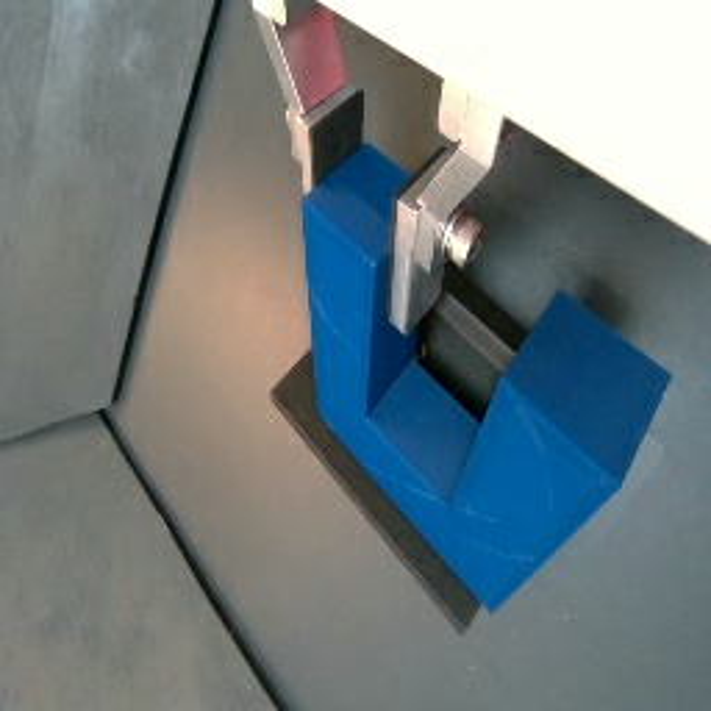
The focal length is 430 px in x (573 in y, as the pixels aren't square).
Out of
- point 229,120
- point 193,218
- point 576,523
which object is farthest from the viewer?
point 193,218

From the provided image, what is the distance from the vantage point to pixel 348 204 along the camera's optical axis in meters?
0.132

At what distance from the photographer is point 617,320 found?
171 millimetres

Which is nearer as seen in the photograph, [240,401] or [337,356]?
[337,356]

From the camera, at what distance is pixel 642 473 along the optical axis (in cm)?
17.0

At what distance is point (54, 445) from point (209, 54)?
0.261m

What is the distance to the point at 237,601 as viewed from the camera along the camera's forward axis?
0.297 meters

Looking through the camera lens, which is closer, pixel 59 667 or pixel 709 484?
pixel 709 484

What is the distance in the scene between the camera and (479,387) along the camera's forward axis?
0.193 m

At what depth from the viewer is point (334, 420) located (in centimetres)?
19.5

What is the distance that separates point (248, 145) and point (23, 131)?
14.3cm

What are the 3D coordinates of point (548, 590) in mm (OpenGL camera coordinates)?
(90, -79, -192)

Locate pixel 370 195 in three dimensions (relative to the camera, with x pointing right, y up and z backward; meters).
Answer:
(0.007, 0.037, -0.133)

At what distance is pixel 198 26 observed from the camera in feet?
0.853

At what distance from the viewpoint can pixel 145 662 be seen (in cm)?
28.7

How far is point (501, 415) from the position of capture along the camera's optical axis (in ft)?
0.369

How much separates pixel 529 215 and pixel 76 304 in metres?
0.303

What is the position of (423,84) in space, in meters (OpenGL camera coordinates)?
(0.036, 0.096, -0.203)

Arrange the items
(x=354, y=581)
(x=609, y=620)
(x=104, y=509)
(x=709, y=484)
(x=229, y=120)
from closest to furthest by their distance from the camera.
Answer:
1. (x=709, y=484)
2. (x=609, y=620)
3. (x=354, y=581)
4. (x=229, y=120)
5. (x=104, y=509)

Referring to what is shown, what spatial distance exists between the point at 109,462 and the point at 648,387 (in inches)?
14.15

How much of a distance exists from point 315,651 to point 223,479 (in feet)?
0.335

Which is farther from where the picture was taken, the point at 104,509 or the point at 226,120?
the point at 104,509

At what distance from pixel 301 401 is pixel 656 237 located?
0.158 m
